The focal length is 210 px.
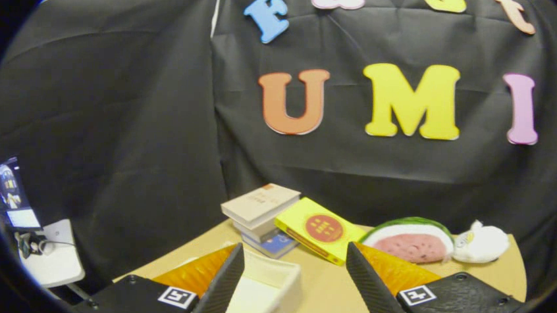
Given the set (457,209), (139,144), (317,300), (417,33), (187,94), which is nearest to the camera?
(317,300)

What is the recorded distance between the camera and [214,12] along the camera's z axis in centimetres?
92.6

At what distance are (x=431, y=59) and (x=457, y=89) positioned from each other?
0.505 feet

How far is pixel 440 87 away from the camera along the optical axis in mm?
540

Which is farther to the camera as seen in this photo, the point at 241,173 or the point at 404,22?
the point at 241,173

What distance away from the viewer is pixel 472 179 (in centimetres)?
52.8

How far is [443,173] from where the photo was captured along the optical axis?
596mm

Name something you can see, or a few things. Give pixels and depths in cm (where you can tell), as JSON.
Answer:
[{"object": "white stand", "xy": [53, 257]}, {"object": "white plush toy", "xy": [481, 243]}, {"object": "cream-white storage box", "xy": [261, 306]}, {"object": "yellow book", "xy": [320, 230], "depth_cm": 59.0}, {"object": "watermelon-slice plush", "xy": [411, 240], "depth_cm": 44.0}, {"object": "screen", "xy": [9, 194]}]

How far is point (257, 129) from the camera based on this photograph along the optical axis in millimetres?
990

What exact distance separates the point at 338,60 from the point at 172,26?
0.877 metres

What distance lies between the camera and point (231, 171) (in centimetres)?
113.7

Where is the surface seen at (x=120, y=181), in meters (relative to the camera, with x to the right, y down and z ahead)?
(-0.747, 0.136, 0.780)

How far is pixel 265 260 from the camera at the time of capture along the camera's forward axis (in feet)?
1.310

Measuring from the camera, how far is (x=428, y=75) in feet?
1.810

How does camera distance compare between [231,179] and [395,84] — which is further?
[231,179]

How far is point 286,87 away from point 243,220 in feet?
2.078

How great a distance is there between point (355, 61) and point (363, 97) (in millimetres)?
167

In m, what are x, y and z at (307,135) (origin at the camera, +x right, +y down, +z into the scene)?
(0.120, -0.098, 0.870)
